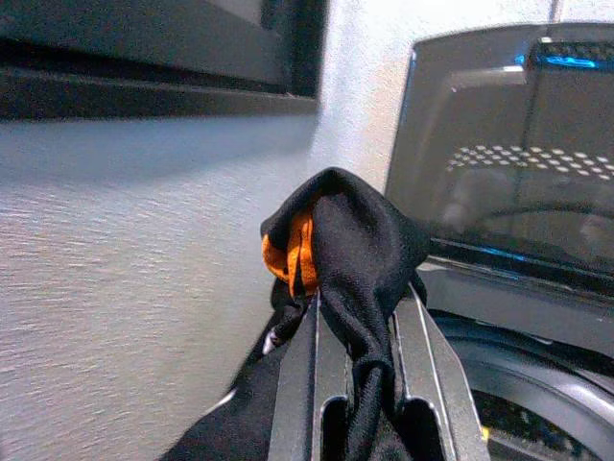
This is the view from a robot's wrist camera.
i need the depth for the spot at [594, 330]

18.8 in.

Check whether the distance from the camera to the spot at [274, 178] exceeds 10 in. (Y/N)

Y.

Which of the spot at [120, 139] and the spot at [491, 289] is the camera farther from?

The spot at [491, 289].

Estimate the distance from the camera to the spot at [519, 127].

19.4 in.

how far away is the spot at [271, 85] from the camera in this shot

22.3 in.

Give me the range from the camera to the spot at [356, 239].

3.7 in.

need distance the spot at [519, 127] to the spot at [491, 289]

8.2 in.

